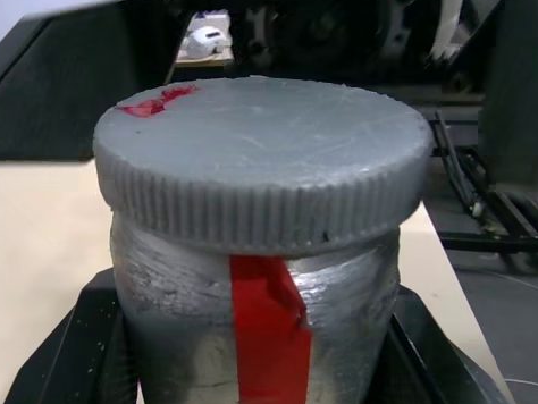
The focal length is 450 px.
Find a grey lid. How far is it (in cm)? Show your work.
Pixel: (249, 166)
Endpoints: (95, 158), (423, 172)
Span in pixels = sqrt((423 - 95)**2 + (172 - 158)**2) = 328 px
Actual span ~ 4.3 cm
Distance = focal length * actual span / span in pixels = 450 * 4.3 / 328 = 5.9 cm
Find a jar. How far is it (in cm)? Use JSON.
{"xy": [246, 339], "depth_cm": 5.9}
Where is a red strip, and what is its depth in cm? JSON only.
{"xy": [269, 311], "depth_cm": 5.7}
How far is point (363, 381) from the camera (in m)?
0.067
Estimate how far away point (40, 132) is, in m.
0.074
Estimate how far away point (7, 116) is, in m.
0.069
